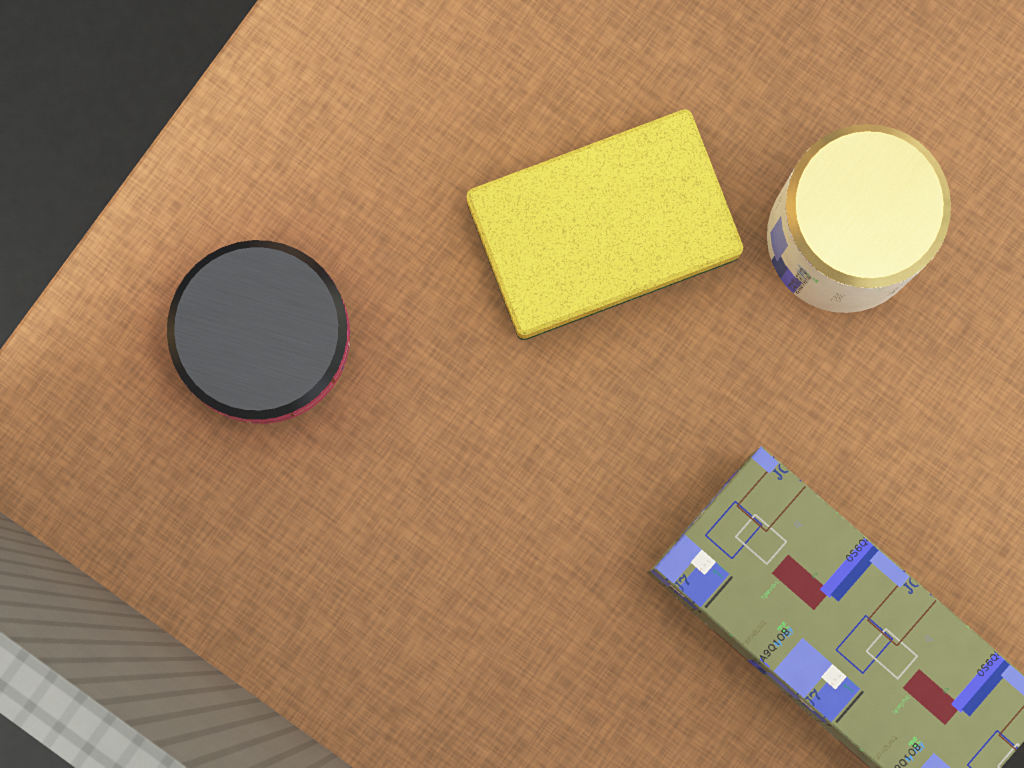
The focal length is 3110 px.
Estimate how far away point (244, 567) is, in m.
1.485
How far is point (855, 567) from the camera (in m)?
1.415
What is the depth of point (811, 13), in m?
1.509
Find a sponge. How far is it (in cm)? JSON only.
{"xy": [604, 224], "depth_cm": 147.2}
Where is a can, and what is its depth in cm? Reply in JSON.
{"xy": [258, 331], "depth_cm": 145.9}
